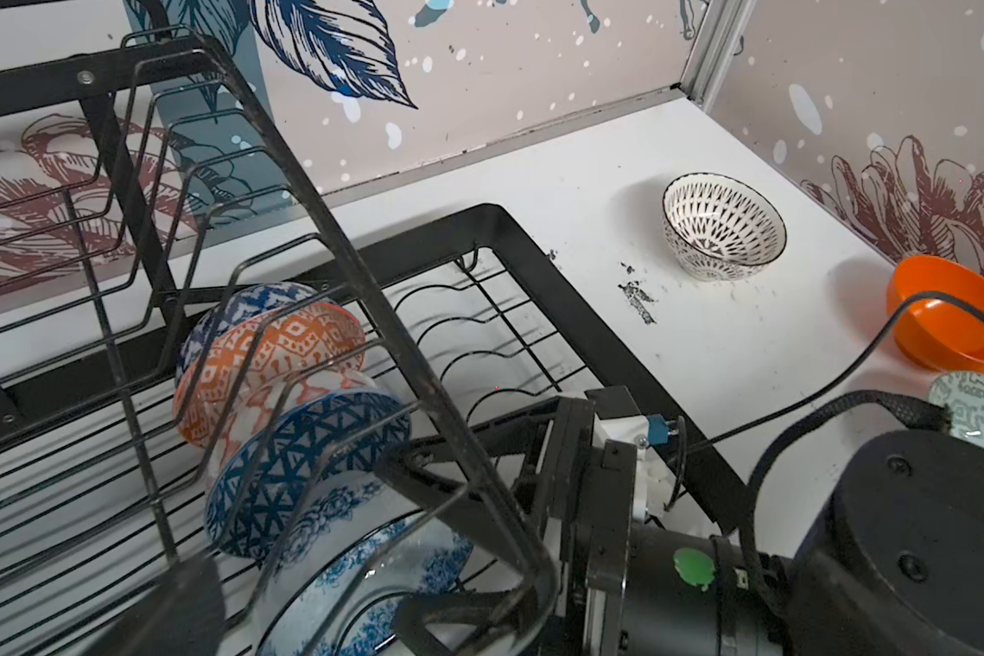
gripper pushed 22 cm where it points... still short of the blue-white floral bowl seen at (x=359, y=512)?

No.

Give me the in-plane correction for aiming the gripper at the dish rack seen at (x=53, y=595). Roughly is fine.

Left 24 cm, down 21 cm.

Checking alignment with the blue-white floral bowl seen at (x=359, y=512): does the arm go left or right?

Left.

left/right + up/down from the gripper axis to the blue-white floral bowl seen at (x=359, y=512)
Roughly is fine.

Left 6 cm, down 13 cm.

